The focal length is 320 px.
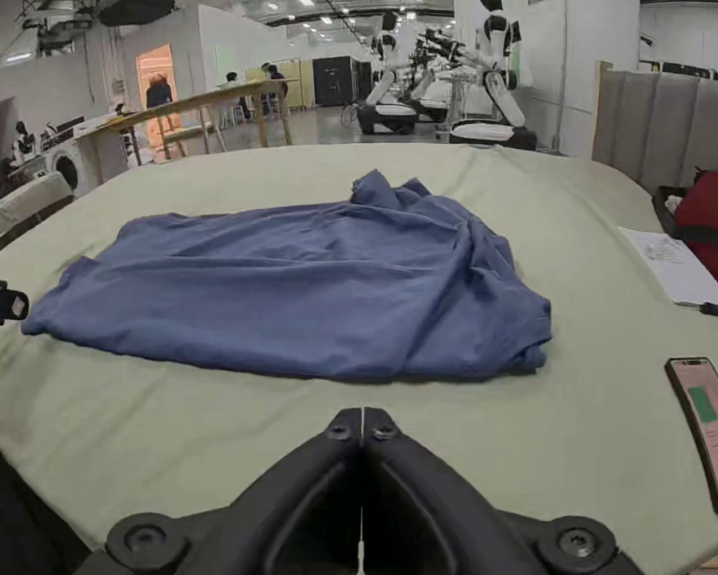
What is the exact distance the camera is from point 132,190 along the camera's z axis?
0.841 metres

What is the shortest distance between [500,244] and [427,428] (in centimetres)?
23.5

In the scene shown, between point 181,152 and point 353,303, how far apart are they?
12.430 ft

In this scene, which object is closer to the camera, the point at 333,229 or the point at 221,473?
the point at 221,473

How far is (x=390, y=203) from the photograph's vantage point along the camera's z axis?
0.461 metres

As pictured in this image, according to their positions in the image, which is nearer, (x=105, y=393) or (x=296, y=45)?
(x=105, y=393)

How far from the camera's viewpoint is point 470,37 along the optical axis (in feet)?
13.321

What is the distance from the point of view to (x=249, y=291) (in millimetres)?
334

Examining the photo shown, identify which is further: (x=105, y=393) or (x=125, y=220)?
(x=125, y=220)

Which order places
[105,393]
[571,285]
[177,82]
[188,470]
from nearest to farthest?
[188,470] < [105,393] < [571,285] < [177,82]

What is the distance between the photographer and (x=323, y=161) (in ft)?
2.771

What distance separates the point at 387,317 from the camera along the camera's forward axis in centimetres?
28.5

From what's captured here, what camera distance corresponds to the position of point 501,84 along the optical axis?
198.4 centimetres

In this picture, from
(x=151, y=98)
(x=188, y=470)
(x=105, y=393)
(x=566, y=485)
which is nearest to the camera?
(x=566, y=485)

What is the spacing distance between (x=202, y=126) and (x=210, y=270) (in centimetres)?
312.2

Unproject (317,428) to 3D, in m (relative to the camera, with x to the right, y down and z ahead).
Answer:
(-0.030, 0.101, 0.209)

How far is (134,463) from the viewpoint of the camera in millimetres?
178

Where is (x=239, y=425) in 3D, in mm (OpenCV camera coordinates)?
(-90, 104, 212)

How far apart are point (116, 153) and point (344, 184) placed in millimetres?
2859

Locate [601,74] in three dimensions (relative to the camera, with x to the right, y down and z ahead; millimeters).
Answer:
(843, -734, 704)

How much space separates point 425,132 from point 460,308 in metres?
4.046

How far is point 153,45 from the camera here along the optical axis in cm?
472.5

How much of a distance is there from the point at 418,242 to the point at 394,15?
4046mm
